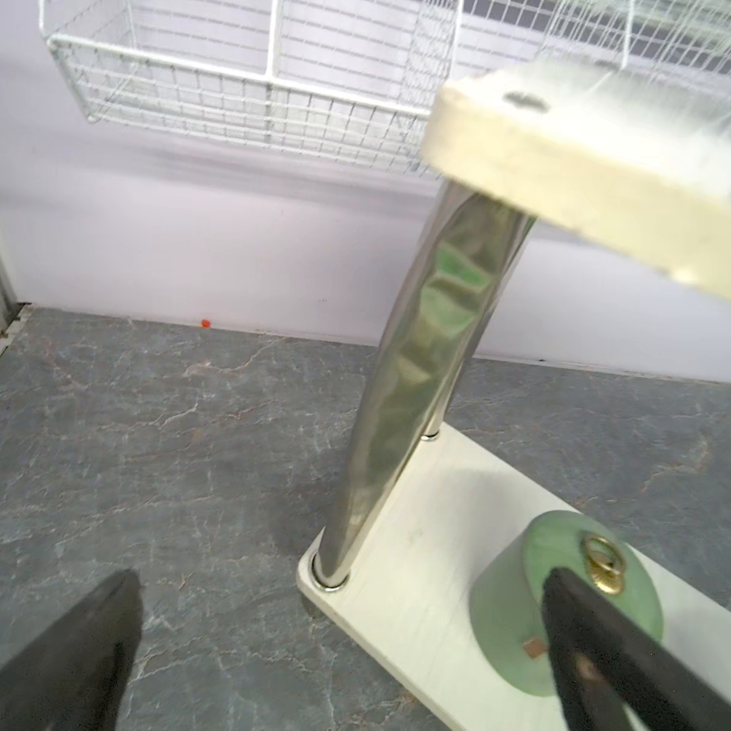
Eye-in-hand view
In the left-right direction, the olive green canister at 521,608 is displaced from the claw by 4 inches to the right.
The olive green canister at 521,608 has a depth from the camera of 9 inches.
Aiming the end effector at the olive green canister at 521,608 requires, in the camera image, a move down.
